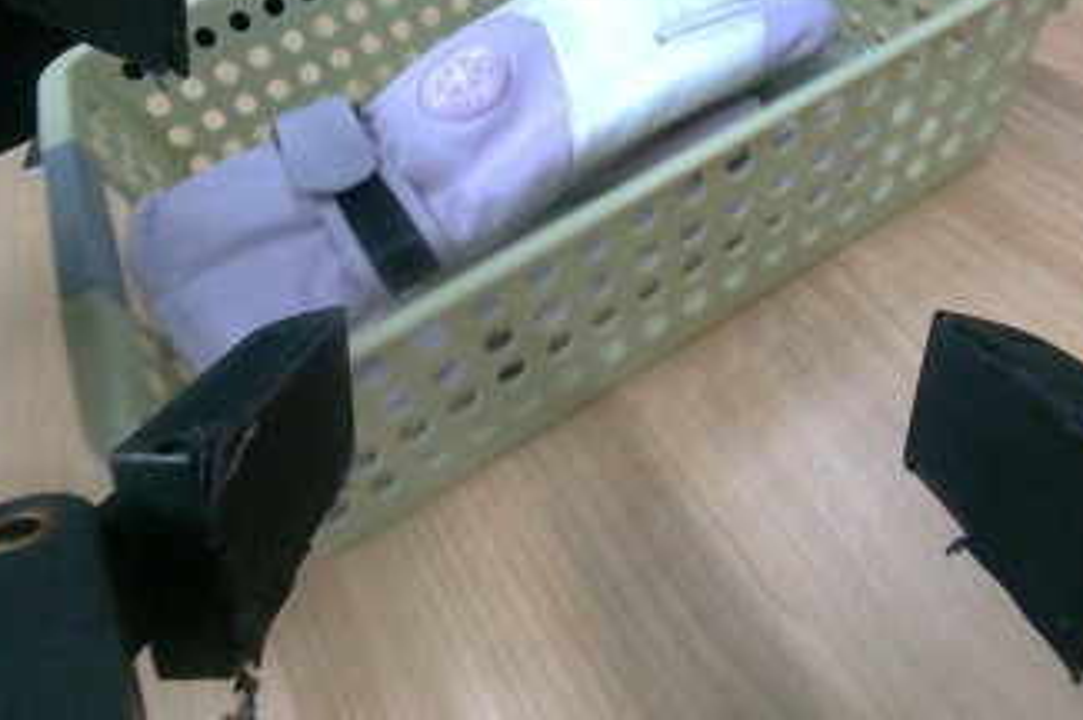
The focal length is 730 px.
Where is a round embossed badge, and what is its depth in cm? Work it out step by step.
Location: (468, 78)
Edge pixels: (424, 81), (508, 81)
Apparent size = 508 - 424 = 84 px
True size: about 2.8 cm
Depth = focal length * true size / apparent size = 730 * 2.8 / 84 = 24.3 cm
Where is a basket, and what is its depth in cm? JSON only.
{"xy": [508, 345], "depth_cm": 18.3}
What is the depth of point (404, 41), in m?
0.327
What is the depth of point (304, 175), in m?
0.208
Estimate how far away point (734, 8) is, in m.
0.231
